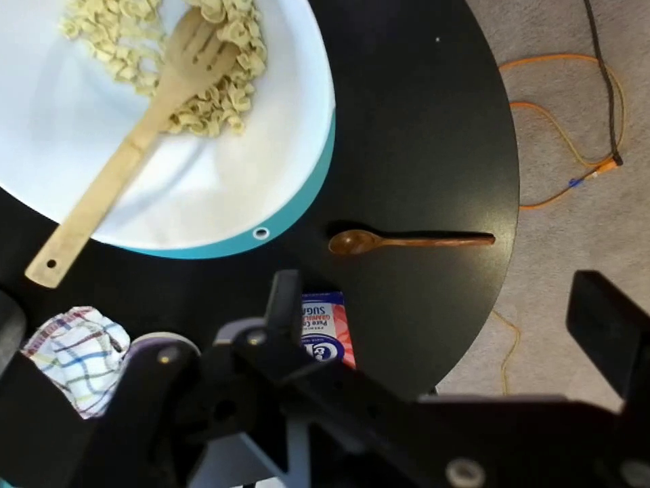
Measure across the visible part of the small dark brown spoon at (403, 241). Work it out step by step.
True size ≈ 23.0 cm
Endpoints: (329, 241), (494, 241)
Size in pixels = 494 - 329 = 165 px
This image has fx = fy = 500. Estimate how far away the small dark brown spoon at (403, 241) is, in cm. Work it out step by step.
Distance from the camera = focal length * true size / size in pixels = 500 * 23.0 / 165 = 69.7 cm
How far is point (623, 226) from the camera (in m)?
1.682
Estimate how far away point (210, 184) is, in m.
0.483
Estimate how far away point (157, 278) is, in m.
0.659
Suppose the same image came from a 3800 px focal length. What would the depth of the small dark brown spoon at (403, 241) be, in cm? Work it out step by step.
Distance from the camera = focal length * true size / size in pixels = 3800 * 23.0 / 165 = 529.7 cm
